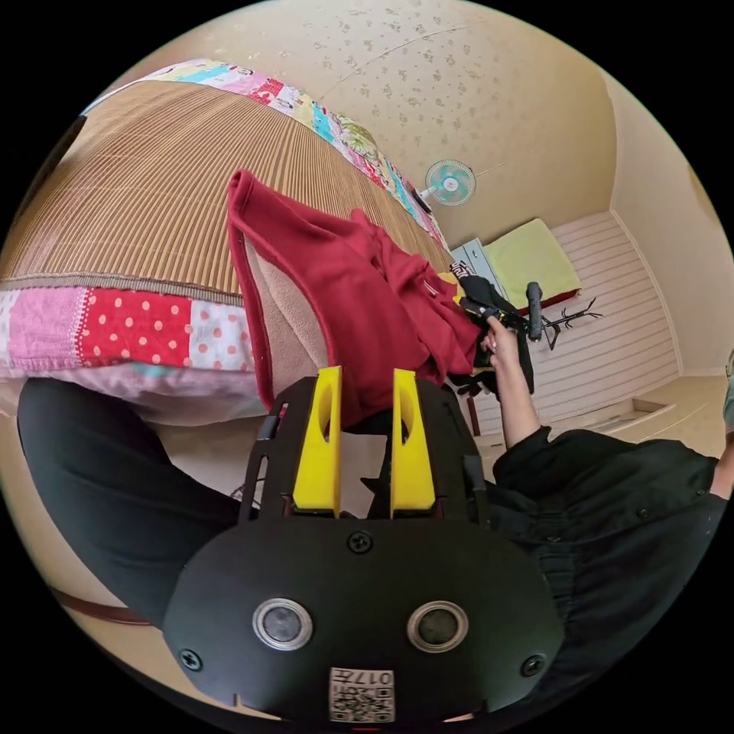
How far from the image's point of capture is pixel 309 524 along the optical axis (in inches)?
1.94

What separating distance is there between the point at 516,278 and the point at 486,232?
70.0cm

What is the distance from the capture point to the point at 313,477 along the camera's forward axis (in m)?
0.07

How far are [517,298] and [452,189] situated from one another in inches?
57.33

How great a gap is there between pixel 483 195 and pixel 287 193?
7.784 ft

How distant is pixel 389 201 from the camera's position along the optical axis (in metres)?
0.82

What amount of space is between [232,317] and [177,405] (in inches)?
6.23

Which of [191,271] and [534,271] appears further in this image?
[534,271]

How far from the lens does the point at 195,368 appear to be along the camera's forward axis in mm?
173

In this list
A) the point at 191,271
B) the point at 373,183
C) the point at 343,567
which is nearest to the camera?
the point at 343,567

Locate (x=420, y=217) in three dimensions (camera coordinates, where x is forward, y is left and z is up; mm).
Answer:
(1187, -323, 1035)

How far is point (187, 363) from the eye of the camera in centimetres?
16.3

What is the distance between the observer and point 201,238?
17.9cm

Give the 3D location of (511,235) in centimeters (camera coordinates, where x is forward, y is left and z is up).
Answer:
(202.3, -175.9, 174.0)

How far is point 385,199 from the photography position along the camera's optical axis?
0.80m

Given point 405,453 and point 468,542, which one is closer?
point 468,542

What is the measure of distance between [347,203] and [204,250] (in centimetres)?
49.5

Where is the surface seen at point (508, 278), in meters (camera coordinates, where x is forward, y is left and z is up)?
(2.127, -1.632, 1.140)

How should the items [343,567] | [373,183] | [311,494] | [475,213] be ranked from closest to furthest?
1. [343,567]
2. [311,494]
3. [373,183]
4. [475,213]

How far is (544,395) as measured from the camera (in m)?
2.16

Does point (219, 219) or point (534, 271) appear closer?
point (219, 219)

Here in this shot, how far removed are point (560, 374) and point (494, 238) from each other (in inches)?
74.95

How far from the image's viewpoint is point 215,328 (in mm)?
187
